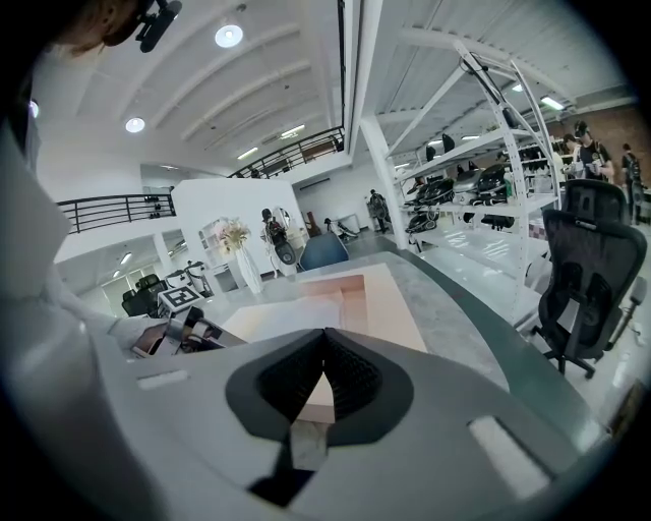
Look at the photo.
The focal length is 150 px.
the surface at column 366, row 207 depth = 527.7cm.
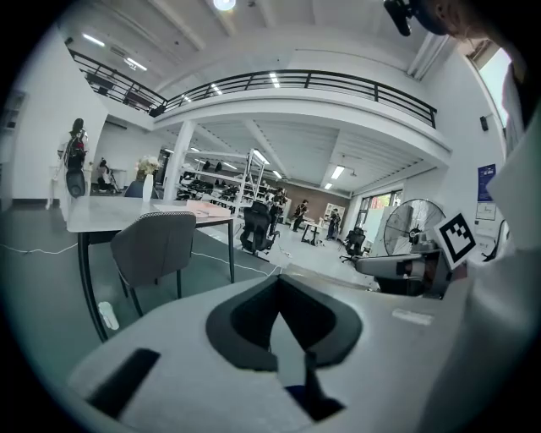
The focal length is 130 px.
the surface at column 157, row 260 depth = 45.8cm.
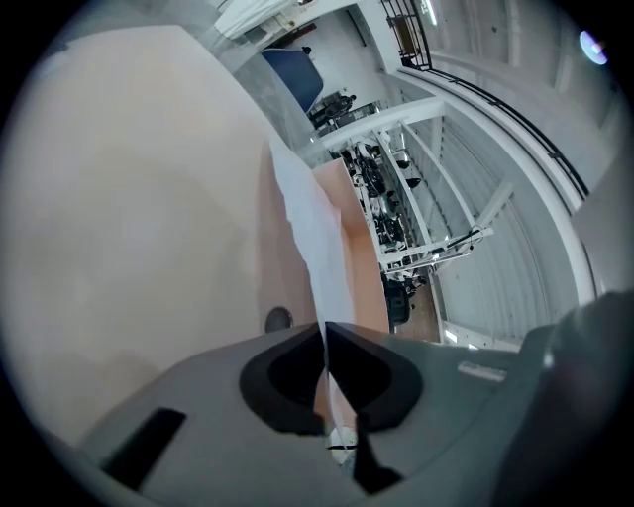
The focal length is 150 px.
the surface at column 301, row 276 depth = 15.4cm.
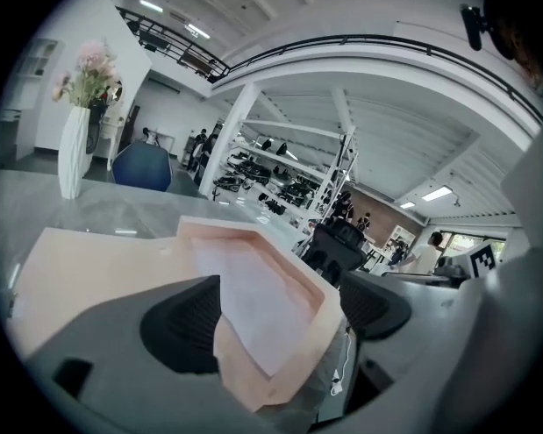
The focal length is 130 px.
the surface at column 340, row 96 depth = 138.2cm.
